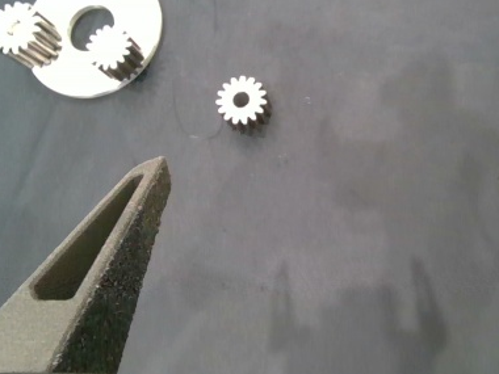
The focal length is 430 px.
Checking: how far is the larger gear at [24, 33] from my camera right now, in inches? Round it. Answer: 15
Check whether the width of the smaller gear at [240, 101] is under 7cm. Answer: Yes
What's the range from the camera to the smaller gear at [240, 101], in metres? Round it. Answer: 0.36
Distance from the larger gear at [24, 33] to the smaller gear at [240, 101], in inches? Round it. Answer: 8
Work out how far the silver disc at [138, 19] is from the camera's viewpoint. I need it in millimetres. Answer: 397
